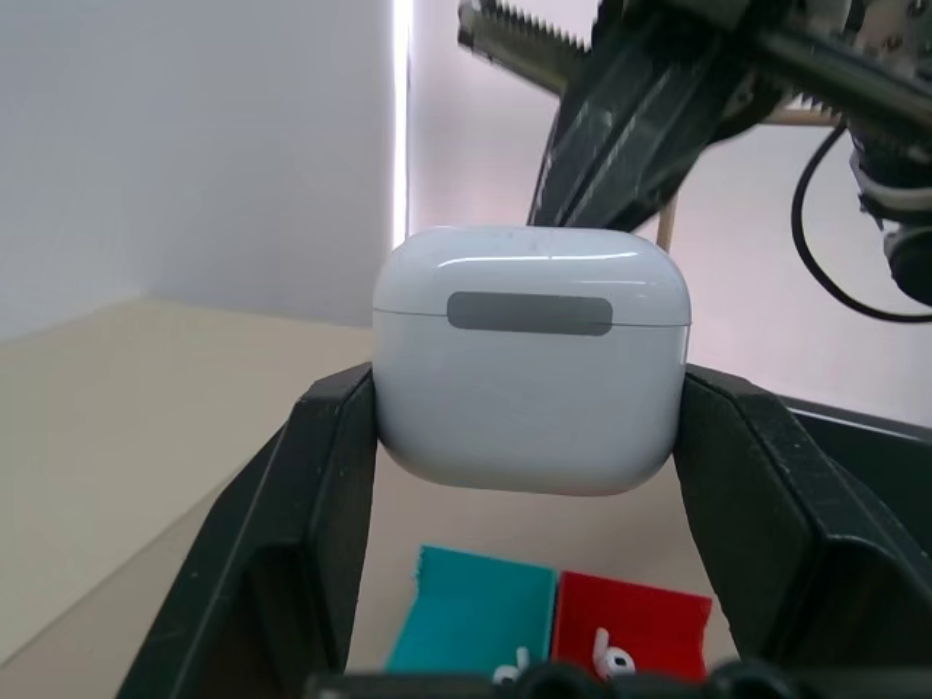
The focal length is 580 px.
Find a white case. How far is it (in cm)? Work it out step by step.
Location: (530, 364)
Edges: (373, 355), (684, 366)
Size in the image = √((684 − 373)² + (366 − 355)²) = 311 px
Actual size ≈ 4.8 cm
Distance = focal length × actual size ÷ size in the image = 580 × 4.8 ÷ 311 = 9.0 cm
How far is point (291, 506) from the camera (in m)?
0.063
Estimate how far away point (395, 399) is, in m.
0.091
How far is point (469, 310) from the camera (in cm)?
8.6
